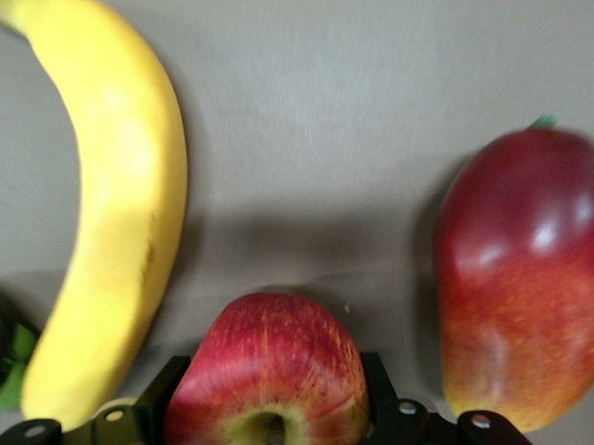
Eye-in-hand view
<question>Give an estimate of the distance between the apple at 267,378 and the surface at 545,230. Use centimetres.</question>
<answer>10.0 cm</answer>
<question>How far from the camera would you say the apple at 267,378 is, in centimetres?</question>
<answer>11.5 cm</answer>
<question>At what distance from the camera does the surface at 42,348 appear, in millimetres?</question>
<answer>146 mm</answer>
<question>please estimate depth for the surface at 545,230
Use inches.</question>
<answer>4.7 in</answer>
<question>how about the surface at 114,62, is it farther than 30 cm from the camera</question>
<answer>no</answer>
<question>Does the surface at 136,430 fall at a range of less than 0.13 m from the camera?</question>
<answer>yes</answer>
